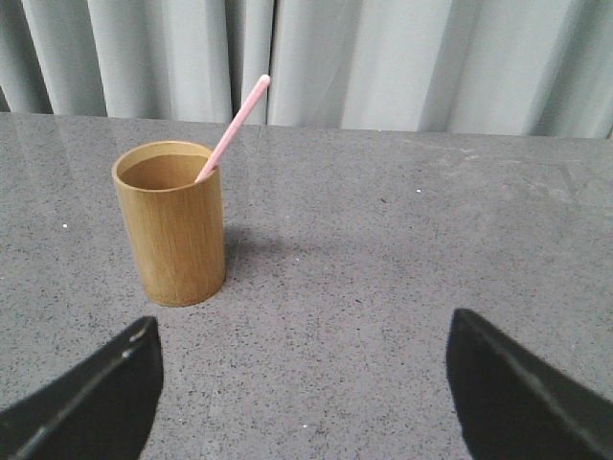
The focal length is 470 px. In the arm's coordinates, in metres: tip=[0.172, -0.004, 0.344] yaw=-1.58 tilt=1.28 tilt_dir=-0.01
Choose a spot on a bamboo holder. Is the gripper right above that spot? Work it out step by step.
Bamboo holder: at (173, 215)
Going straight down, the gripper lands: below the picture
Gap right in the picture ≈ -0.106 m
Gap up in the picture ≈ 0.217 m
Picture right, in the arm's axes = (cos(yaw), sin(yaw)) = (cos(-1.58), sin(-1.58)) = (-0.009, -1.000)
Picture up, in the arm's axes = (-sin(yaw), cos(yaw)) = (1.000, -0.009)
Move = gap right × picture right + gap up × picture up = -0.106 × (-0.009, -1.000) + 0.217 × (1.000, -0.009) = (0.218, 0.104) m
Target = tip + move = (0.172, -0.004) + (0.218, 0.104) = (0.390, 0.100) m
Distance to move = √(0.218² + 0.104²) = 0.242 m
Lined up (within 0.02 m)? 0.242 ≥ 0.02, so no
